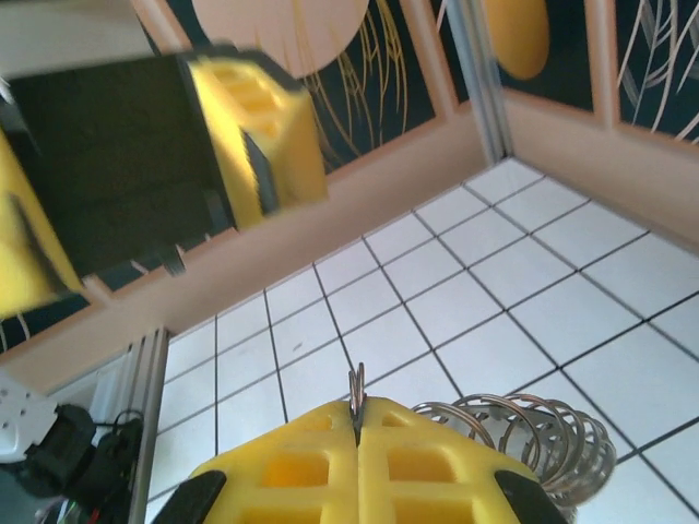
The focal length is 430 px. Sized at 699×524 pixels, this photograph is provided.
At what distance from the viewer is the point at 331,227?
2.663ft

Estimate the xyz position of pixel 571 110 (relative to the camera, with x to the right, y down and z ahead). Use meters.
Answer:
(0.304, -0.212, 0.583)

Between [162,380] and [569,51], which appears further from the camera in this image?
[162,380]

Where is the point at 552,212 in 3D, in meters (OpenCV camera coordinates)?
(0.291, -0.078, 0.615)

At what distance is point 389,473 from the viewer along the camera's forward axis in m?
0.063

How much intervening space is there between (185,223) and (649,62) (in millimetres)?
495

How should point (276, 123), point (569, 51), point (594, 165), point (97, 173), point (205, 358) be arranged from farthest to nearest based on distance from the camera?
point (205, 358), point (594, 165), point (569, 51), point (97, 173), point (276, 123)

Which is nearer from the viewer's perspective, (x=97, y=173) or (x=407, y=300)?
(x=97, y=173)

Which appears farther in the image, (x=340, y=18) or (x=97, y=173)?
(x=340, y=18)

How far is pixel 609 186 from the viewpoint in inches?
22.86

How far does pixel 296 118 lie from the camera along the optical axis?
0.113 m

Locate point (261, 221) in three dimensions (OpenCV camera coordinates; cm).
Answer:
(-2.5, -1.3, 12.5)

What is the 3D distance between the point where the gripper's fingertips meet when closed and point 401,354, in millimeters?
455

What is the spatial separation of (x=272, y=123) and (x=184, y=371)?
671mm

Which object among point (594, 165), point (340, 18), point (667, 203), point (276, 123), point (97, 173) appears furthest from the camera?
point (340, 18)

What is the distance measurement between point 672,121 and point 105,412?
2.852 ft

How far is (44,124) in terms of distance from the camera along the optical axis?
135 millimetres

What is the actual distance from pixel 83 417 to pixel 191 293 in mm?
315

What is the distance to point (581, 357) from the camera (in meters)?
0.437

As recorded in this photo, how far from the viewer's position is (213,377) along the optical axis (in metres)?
0.654

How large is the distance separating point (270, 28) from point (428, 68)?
0.263 meters

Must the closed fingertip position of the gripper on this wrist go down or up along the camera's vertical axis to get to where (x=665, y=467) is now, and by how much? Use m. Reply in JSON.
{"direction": "down", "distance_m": 0.125}

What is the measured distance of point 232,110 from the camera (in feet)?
0.374

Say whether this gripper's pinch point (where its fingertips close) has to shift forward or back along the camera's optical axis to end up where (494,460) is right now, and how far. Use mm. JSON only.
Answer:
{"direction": "back", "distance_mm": 28}

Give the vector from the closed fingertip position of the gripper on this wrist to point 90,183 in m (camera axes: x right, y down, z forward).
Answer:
(-0.090, -0.063, 0.053)

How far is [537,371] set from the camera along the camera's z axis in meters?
0.445

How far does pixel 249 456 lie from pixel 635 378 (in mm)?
442
